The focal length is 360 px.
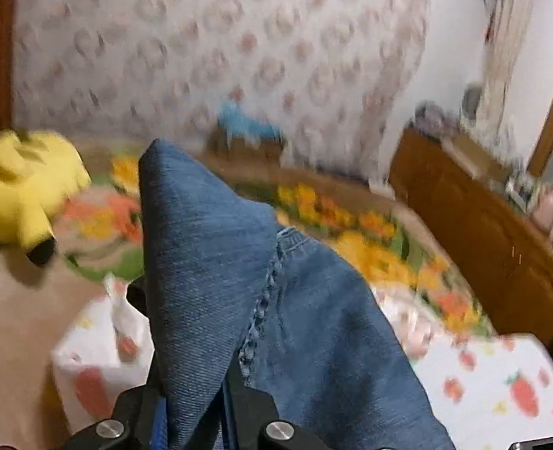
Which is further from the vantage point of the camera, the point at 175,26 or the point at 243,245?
the point at 175,26

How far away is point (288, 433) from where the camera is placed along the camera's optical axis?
70mm

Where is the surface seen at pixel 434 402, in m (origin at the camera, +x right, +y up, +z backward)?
(0.175, -0.171, -0.317)

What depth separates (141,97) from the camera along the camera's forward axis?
1.73 metres

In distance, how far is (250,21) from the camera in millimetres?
1686

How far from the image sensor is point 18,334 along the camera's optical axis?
1.370ft

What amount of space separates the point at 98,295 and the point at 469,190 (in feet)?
6.12

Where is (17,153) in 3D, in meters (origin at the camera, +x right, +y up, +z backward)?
(-0.511, 0.167, -0.585)

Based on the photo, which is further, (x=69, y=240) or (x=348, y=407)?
(x=69, y=240)

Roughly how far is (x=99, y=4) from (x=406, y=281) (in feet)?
5.90

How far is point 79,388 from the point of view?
297 mm

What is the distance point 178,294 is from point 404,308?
0.75 meters

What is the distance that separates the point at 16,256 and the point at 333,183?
1.18 metres

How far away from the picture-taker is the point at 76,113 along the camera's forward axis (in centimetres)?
166.1

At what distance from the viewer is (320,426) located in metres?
0.14

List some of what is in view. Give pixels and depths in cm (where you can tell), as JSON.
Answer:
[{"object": "curtain", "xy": [507, 13]}, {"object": "patterned wall", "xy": [217, 13], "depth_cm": 161.3}, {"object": "yellow plush toy", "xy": [14, 198], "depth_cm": 54.1}, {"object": "bed", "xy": [507, 384]}]

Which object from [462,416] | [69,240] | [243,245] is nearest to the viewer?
[243,245]

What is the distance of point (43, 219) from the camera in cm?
54.3
